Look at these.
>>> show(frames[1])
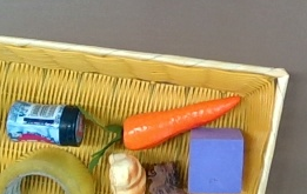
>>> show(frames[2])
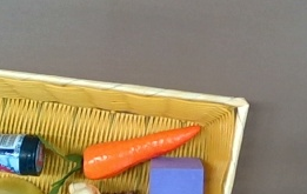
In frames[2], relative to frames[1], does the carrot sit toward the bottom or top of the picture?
bottom
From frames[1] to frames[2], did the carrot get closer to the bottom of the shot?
yes
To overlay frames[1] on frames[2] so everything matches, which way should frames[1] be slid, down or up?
down
